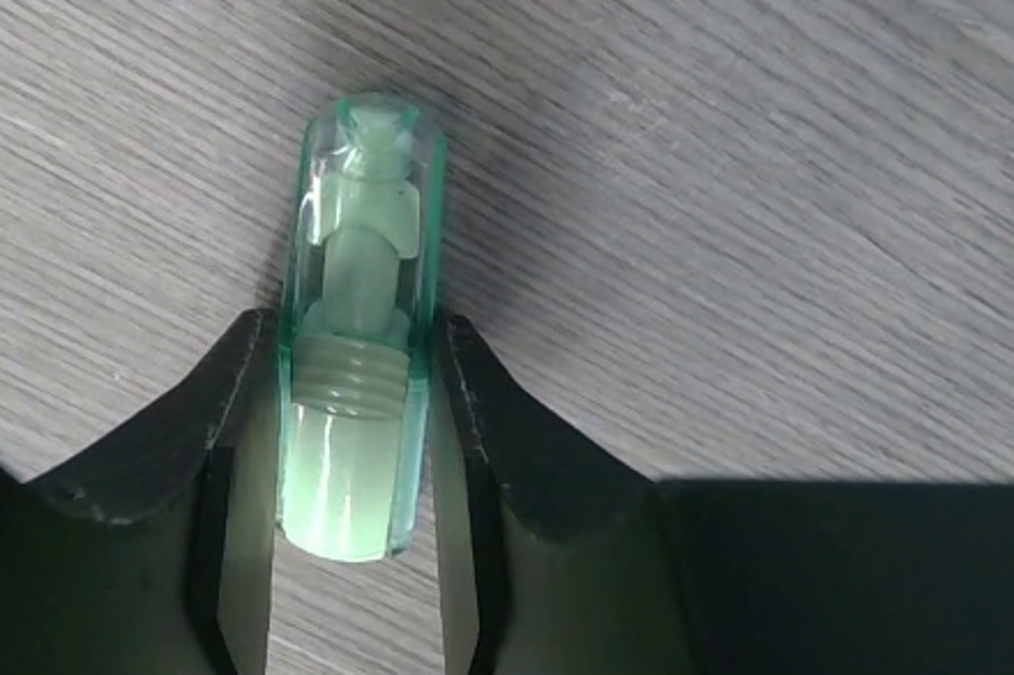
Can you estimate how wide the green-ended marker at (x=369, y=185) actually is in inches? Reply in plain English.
The physical width of the green-ended marker at (x=369, y=185) comes out to 0.9 inches.
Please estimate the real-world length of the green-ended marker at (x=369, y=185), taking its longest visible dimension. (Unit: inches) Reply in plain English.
Physically, the green-ended marker at (x=369, y=185) is about 2.9 inches in length.
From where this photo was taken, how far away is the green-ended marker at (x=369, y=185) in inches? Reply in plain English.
In this image, the depth of the green-ended marker at (x=369, y=185) is roughly 5.3 inches.
